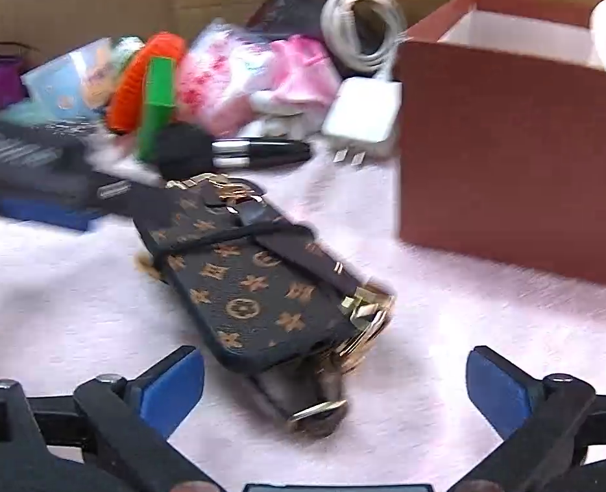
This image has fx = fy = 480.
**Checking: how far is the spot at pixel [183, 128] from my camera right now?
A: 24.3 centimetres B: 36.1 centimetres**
B

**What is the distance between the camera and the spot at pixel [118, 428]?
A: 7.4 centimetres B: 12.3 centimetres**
A

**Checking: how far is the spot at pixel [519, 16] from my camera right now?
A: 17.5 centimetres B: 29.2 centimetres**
B

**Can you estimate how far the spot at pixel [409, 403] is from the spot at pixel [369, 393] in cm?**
1.7 centimetres.

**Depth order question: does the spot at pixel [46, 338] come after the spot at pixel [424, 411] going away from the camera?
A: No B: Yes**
B

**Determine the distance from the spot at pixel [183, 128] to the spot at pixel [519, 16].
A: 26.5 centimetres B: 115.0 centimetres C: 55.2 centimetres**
A

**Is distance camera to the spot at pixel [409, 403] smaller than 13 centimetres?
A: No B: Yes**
A

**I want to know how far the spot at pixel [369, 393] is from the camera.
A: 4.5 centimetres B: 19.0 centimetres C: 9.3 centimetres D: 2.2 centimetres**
B

